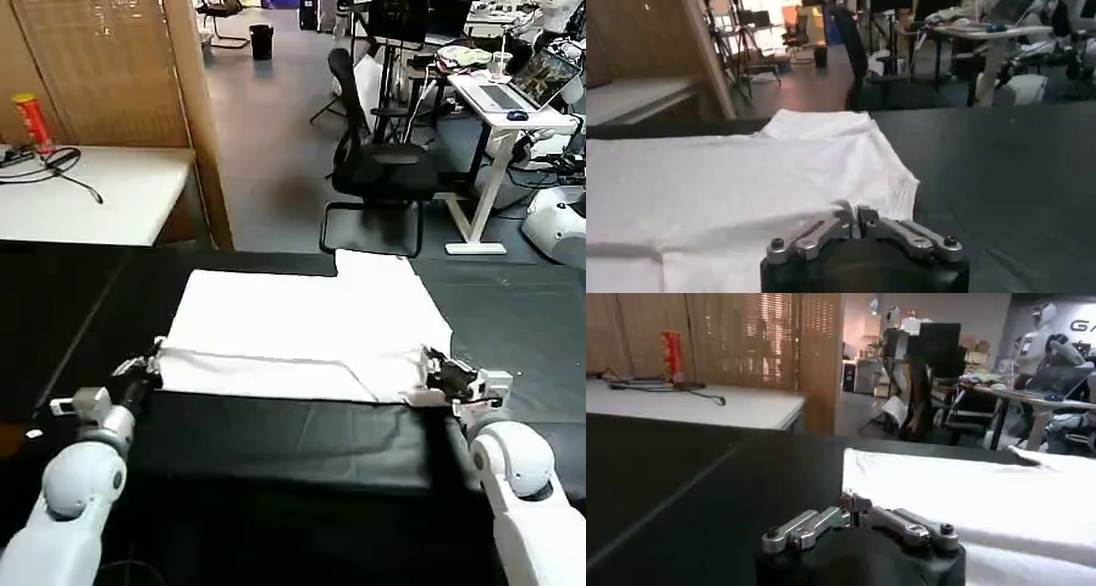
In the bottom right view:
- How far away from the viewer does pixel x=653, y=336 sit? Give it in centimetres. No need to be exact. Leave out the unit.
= 129
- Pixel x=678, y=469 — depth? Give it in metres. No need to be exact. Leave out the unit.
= 0.39
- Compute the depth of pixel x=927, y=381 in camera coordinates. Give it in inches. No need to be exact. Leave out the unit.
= 61
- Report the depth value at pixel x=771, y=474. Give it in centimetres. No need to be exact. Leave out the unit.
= 40
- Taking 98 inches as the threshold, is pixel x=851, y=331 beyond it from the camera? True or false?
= True.
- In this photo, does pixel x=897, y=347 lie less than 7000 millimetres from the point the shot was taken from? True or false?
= True.
